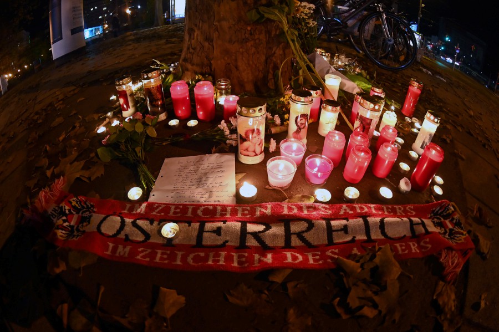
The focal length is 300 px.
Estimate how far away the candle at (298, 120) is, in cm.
86.8
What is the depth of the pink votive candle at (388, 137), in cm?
88.0
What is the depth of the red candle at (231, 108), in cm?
100.5
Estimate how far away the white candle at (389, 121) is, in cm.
94.8
